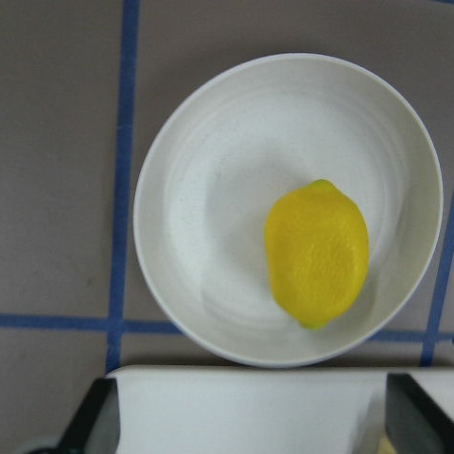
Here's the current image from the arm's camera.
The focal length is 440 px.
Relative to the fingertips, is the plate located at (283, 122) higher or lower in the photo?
In the photo, the plate located at (283, 122) appears higher than the fingertips.
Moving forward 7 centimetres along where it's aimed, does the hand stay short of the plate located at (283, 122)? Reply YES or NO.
YES
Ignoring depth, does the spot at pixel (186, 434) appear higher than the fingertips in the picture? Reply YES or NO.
NO.
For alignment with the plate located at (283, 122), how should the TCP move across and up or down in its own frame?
The gripper should go 3.0 centimetres to the right and 11.3 centimetres up.
